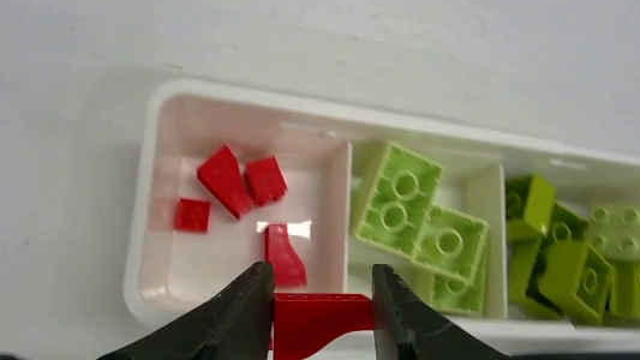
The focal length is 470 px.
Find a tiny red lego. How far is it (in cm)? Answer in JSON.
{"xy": [192, 213], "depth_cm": 23.3}
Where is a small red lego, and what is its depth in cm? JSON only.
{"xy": [219, 173], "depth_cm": 22.8}
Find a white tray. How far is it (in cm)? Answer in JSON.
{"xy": [175, 269], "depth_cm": 23.2}
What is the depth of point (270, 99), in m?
0.199
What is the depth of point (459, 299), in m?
0.249
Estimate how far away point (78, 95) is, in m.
0.234
